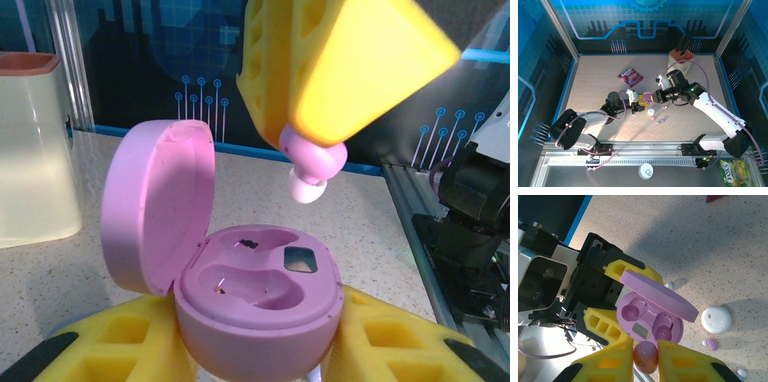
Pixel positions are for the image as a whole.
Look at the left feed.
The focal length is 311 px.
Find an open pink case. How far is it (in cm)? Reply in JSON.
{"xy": [255, 294], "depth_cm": 7.3}
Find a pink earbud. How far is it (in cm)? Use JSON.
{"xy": [313, 163], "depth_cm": 8.3}
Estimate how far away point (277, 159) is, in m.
0.71
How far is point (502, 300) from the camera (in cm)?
34.4
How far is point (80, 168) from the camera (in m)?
0.56
